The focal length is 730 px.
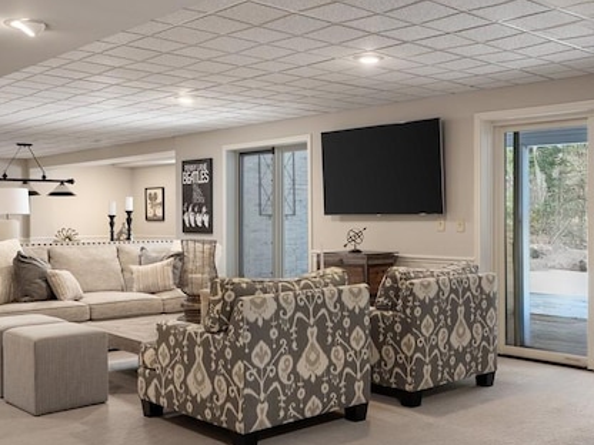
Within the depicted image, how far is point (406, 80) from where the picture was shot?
582 cm

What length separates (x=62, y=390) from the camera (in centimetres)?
455

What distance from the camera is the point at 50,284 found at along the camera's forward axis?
21.1 ft

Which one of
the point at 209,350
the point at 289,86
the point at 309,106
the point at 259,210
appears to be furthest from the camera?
the point at 259,210

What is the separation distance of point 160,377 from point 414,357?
1570 mm

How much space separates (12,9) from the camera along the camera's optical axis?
9.96 feet

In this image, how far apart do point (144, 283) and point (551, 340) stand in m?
3.76

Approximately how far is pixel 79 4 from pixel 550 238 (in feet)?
14.8

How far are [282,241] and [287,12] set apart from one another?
16.0 feet

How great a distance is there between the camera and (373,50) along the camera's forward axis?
15.7ft

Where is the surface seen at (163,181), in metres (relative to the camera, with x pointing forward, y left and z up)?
(13.09, 2.38, 0.73)

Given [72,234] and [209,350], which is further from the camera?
[72,234]

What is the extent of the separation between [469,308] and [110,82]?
128 inches

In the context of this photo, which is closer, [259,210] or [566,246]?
[566,246]

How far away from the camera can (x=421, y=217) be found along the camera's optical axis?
22.2 ft

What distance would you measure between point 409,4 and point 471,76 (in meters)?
2.04

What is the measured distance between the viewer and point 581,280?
5924 millimetres

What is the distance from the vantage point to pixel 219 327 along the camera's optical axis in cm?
384

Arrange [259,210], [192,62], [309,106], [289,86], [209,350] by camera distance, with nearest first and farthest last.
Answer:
[209,350]
[192,62]
[289,86]
[309,106]
[259,210]

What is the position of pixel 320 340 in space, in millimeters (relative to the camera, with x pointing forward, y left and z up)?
(4061, -131, -654)

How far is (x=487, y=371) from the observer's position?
5146mm

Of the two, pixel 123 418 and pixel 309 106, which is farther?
pixel 309 106

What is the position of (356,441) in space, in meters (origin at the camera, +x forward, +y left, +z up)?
(3.94, -0.32, -1.18)
